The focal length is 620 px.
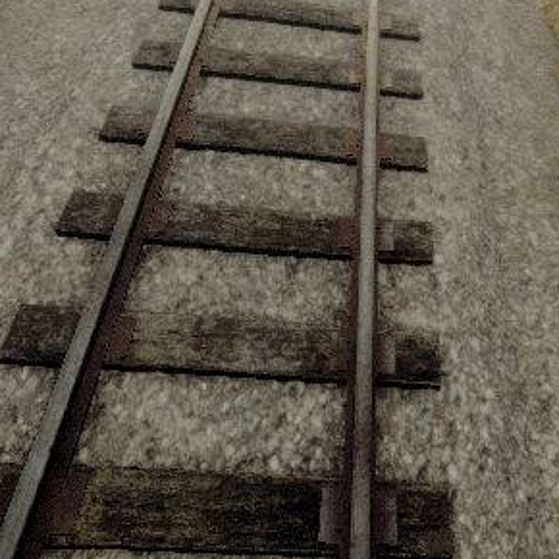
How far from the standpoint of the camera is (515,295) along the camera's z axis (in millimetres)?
4211

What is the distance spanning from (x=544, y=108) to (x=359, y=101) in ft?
6.26

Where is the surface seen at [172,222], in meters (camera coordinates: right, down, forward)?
(-0.67, -0.37, 4.41)

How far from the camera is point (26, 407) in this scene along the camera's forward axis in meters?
3.60

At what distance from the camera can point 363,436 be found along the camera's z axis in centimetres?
315

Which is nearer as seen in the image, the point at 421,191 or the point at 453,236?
the point at 453,236

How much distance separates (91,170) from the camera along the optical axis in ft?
15.9

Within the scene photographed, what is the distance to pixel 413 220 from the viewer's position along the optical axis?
442 cm

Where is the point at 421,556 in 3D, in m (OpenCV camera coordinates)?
(0.71, 1.37, 2.91)

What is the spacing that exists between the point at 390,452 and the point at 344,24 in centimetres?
448

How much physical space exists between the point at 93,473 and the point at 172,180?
2.26 m

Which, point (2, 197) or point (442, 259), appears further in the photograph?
point (2, 197)

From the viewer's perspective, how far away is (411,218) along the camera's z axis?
4.51 meters

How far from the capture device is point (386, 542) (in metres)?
2.95

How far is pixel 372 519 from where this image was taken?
302cm

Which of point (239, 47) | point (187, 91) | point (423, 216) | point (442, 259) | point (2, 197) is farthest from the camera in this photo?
point (239, 47)

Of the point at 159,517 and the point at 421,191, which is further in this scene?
the point at 421,191

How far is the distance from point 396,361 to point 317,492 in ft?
3.06

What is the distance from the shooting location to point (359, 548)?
2783mm

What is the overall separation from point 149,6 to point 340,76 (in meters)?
2.05

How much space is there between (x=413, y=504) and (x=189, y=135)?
3.25 metres

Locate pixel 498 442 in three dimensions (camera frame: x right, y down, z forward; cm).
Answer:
(128, 95, 338)

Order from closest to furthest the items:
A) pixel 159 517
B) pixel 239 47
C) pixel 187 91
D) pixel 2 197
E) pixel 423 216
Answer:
pixel 159 517, pixel 423 216, pixel 2 197, pixel 187 91, pixel 239 47
